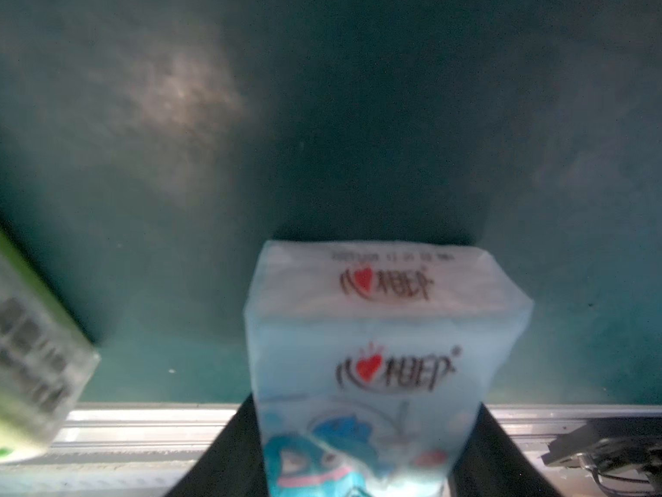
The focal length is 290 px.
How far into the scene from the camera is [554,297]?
3.58 inches

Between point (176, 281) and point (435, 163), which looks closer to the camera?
point (435, 163)

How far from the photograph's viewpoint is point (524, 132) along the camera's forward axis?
5.7cm

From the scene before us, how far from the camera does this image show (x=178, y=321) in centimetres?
9.6

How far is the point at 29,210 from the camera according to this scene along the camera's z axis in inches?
2.67

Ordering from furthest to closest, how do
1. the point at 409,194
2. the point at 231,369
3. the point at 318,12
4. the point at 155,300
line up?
the point at 231,369, the point at 155,300, the point at 409,194, the point at 318,12

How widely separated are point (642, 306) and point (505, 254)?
0.066m

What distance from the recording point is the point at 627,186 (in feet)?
0.212

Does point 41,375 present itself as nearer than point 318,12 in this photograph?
No

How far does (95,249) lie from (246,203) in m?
0.041

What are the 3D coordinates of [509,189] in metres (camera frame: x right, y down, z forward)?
(0.042, -0.013, 0.065)

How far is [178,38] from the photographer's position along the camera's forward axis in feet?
0.150

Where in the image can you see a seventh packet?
(376,366)

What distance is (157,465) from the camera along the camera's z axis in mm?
177

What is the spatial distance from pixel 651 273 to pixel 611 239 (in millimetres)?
27

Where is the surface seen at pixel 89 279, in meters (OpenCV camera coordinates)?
(-0.064, 0.007, 0.083)

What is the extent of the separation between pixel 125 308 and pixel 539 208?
0.117 m

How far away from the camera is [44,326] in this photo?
0.078 metres
